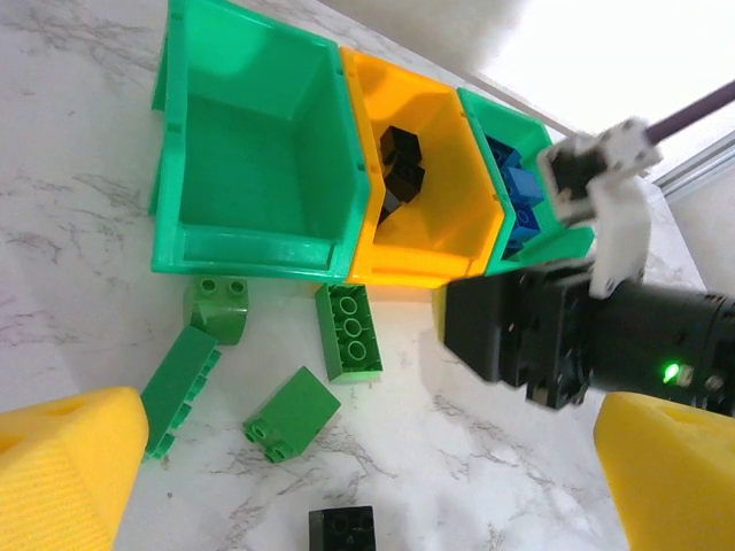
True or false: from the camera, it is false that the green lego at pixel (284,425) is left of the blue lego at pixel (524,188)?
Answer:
false
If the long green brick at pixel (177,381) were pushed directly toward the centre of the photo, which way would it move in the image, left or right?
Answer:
right
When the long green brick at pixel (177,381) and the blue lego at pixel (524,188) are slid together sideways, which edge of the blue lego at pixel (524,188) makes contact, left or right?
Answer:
left
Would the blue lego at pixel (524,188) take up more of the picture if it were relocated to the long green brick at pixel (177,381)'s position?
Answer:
yes
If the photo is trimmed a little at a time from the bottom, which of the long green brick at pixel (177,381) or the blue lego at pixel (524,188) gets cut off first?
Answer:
the long green brick
